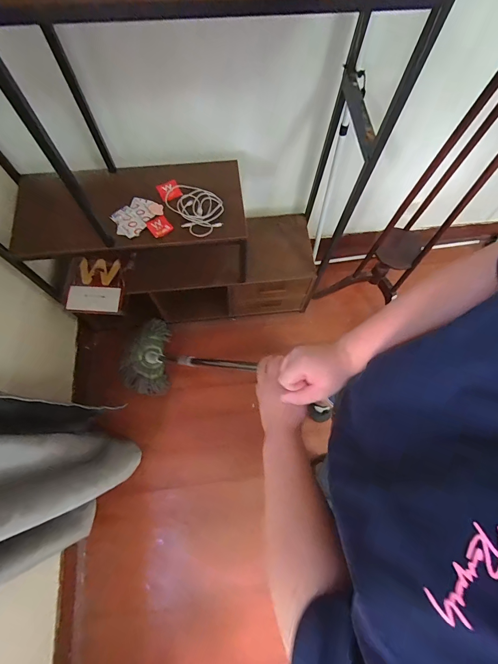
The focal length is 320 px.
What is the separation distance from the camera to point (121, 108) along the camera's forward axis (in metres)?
0.912

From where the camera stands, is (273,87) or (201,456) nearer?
(273,87)

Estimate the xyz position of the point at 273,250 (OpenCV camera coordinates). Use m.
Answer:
(0.091, -0.302, 1.183)

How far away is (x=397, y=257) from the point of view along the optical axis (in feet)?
3.753

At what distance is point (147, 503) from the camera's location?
123.3 centimetres

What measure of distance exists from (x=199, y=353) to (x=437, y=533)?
1.298m

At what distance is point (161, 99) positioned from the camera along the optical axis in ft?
2.965

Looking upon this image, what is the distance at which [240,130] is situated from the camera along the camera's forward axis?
3.234 ft

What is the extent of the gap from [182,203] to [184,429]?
85.9 cm

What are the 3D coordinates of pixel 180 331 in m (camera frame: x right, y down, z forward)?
(-0.305, -0.003, 1.422)

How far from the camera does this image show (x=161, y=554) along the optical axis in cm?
121.0

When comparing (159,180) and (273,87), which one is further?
(159,180)

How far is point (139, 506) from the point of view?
48.01 inches

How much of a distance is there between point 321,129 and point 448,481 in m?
1.058

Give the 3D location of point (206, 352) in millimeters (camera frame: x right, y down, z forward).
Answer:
(-193, 93, 1462)

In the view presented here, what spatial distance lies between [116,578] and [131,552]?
0.086 m

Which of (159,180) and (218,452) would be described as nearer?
(159,180)

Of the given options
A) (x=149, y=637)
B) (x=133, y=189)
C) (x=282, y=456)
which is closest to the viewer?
(x=282, y=456)

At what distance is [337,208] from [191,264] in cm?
64.7

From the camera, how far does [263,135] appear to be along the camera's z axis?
39.75 inches

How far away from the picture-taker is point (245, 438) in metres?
1.387

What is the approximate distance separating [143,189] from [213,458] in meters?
1.062

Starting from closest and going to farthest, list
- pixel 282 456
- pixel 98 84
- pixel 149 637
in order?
pixel 282 456
pixel 98 84
pixel 149 637
